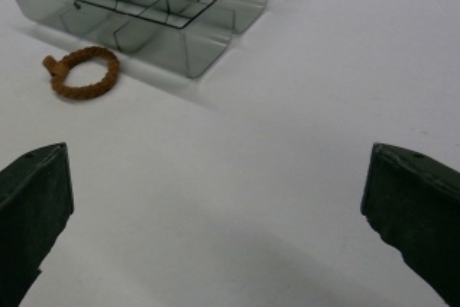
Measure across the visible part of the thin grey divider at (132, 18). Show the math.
True size ~ 19.7 cm
Endpoints: (29, 18), (256, 18)
Size in the image = 256 - 29 = 227 px
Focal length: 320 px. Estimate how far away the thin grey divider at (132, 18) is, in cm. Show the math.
Depth = focal length * true size / size in the image = 320 * 19.7 / 227 = 27.8 cm
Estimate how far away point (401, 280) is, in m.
0.123
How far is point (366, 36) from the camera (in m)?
0.227
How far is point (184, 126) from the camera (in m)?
0.188
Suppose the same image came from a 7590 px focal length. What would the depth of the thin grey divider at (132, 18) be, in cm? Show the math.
Depth = focal length * true size / size in the image = 7590 * 19.7 / 227 = 658.7 cm
